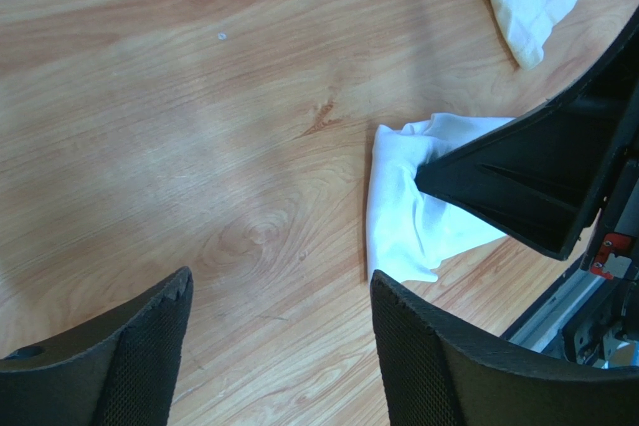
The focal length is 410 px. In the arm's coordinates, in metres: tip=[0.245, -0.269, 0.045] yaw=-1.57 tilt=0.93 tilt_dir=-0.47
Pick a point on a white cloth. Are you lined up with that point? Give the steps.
White cloth: pixel (421, 229)
Where the gripper would land, going straight down: (236, 263)
Offset right in the image ≈ 0.114 m
Offset up in the image ≈ 0.011 m
Image right, in the arm's axes = (cos(yaw), sin(yaw)) = (cos(-1.57), sin(-1.57)) = (0.001, -1.000)
Image up, in the arm's axes = (-sin(yaw), cos(yaw)) = (1.000, 0.001)
Move = offset right * image right + offset up * image up = 0.114 * (0.001, -1.000) + 0.011 * (1.000, 0.001) = (0.011, -0.114) m
Target = tip + move = (0.245, -0.269) + (0.011, -0.114) = (0.256, -0.383) m
Length of the move = sqrt(0.011^2 + (-0.114)^2) = 0.115 m
Lined up (within 0.02 m)? 0.115 >= 0.02, so no
